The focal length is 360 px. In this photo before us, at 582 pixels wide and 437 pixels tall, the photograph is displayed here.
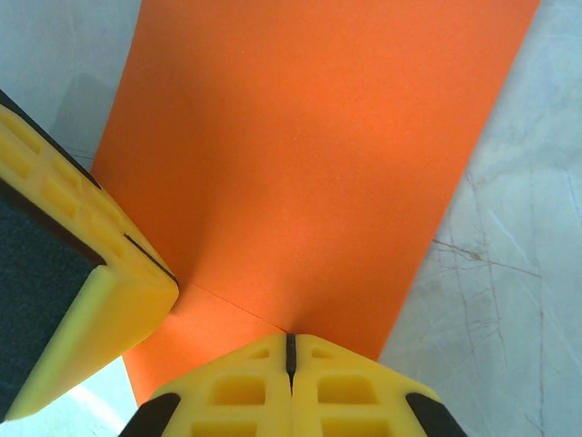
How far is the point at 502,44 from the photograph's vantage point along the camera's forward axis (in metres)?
0.080

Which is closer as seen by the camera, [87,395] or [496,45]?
[496,45]

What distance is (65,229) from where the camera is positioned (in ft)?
0.200

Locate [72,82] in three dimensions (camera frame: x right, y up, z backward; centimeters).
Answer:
(-6.5, 4.2, -10.8)

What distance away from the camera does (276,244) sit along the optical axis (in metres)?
0.094

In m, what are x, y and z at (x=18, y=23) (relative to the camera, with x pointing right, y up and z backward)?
(-0.085, 0.062, -0.112)

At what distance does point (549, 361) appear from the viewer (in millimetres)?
80

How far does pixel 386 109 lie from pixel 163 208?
66mm

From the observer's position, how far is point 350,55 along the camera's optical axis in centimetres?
8.8

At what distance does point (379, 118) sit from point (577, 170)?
0.044 meters

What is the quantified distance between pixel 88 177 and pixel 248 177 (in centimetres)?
4.5

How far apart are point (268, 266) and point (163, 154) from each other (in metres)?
0.044

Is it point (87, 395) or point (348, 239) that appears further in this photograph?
point (87, 395)

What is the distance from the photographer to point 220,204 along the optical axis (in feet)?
0.320

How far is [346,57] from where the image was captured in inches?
3.47

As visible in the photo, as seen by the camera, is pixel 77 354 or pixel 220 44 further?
pixel 220 44

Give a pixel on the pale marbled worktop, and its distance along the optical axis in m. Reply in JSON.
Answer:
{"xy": [509, 256], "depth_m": 0.081}

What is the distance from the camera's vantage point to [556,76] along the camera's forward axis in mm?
78
